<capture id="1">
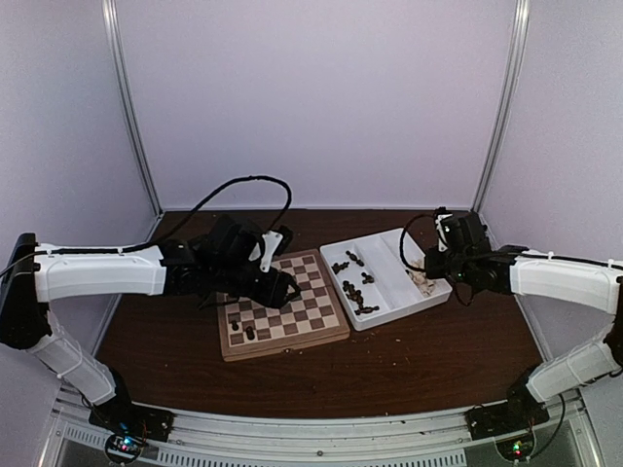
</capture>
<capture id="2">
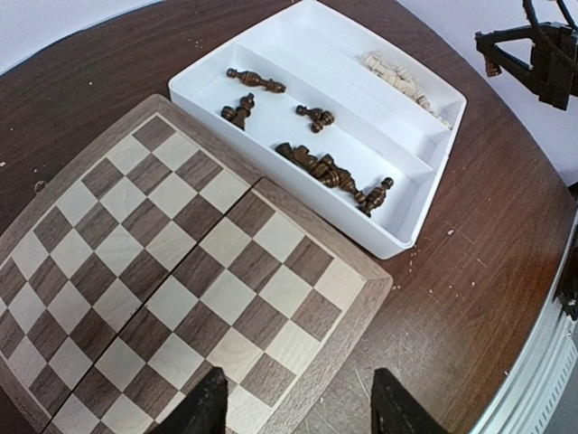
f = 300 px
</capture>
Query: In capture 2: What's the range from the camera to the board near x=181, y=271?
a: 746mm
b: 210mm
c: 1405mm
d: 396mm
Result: b
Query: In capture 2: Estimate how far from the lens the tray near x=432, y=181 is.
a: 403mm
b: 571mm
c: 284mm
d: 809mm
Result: c
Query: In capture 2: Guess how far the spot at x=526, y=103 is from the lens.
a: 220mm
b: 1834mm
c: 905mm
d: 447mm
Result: d
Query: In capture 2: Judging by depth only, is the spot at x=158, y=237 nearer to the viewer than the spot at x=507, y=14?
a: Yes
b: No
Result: a
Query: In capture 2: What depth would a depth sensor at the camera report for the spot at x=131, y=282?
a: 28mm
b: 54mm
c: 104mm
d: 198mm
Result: d
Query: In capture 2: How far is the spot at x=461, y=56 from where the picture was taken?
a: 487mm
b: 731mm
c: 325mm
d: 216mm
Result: a
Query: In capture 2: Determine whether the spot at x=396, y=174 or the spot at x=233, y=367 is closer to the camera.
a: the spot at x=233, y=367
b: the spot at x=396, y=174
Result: a
